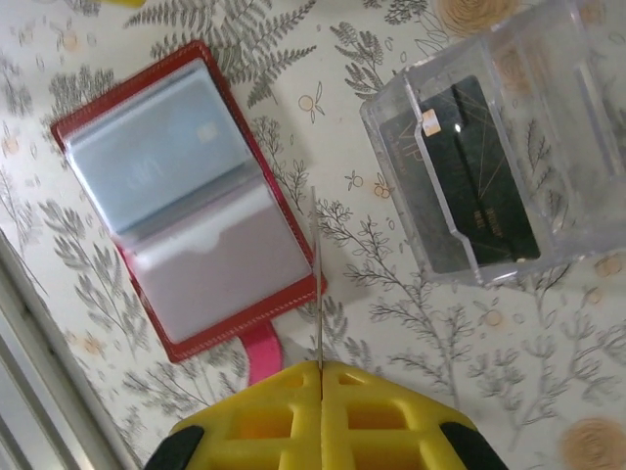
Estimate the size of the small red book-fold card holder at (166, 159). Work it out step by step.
True span ≈ 15.7 cm
Edges: (125, 81), (254, 328)
Apparent span = √((254 - 125)² + (328 - 81)²) = 279 px
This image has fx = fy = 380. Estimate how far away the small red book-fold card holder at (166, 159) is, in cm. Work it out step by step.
Distance from the camera = focal length · true span / apparent span = 380 · 15.7 / 279 = 21.4 cm
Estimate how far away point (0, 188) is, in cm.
23.3
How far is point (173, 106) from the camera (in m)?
0.206
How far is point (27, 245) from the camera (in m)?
0.235
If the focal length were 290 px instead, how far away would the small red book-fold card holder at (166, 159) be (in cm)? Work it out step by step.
Distance from the camera = focal length · true span / apparent span = 290 · 15.7 / 279 = 16.3 cm
